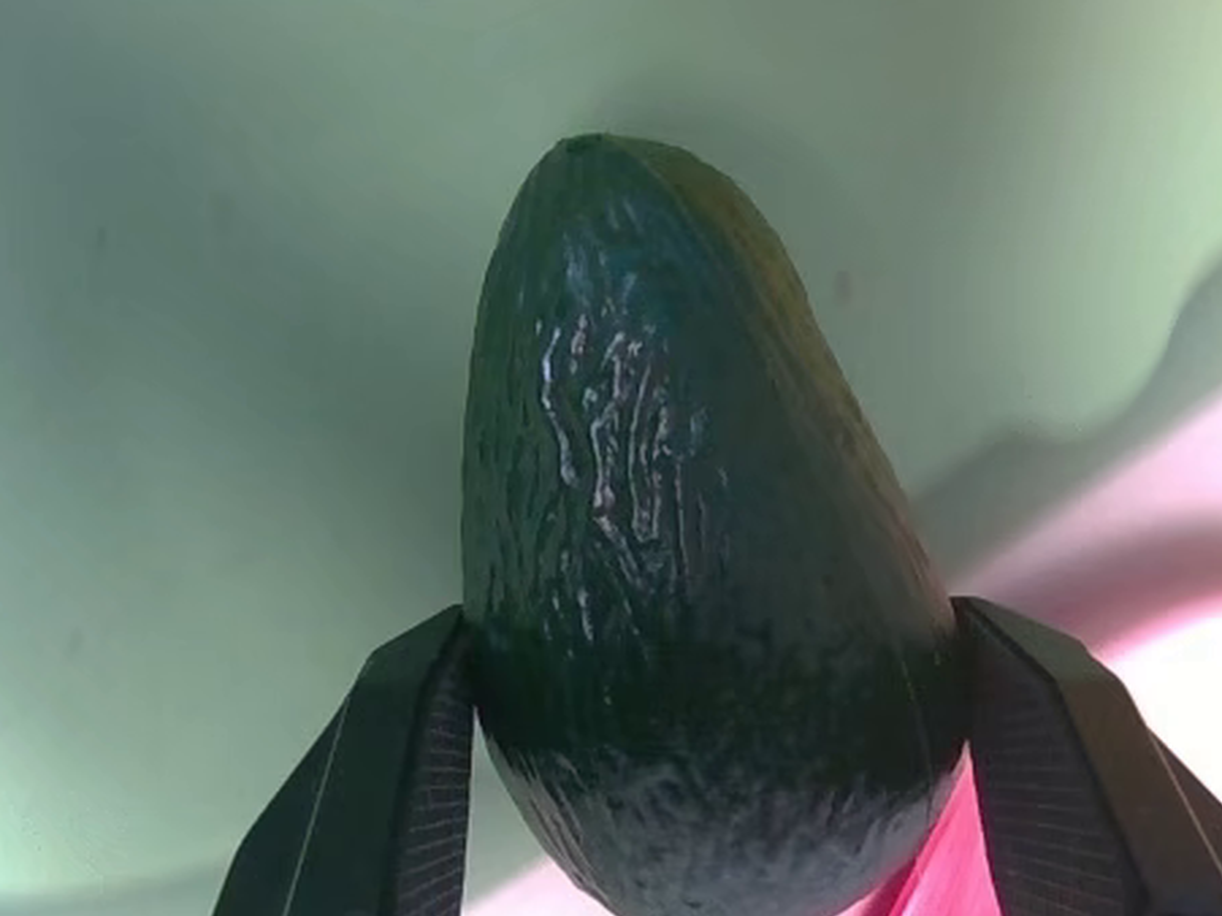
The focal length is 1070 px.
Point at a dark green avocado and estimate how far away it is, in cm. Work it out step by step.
Position in the image: (716, 670)
Endpoints: (473, 628), (879, 453)
Span in pixels = √((879 - 473)² + (628 - 453)²) = 442 px
True span ≈ 4.6 cm
Depth = focal length × true span / span in pixels = 1070 × 4.6 / 442 = 11.1 cm
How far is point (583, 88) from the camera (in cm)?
13.6
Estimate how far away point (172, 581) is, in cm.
14.4
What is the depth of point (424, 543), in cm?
15.4
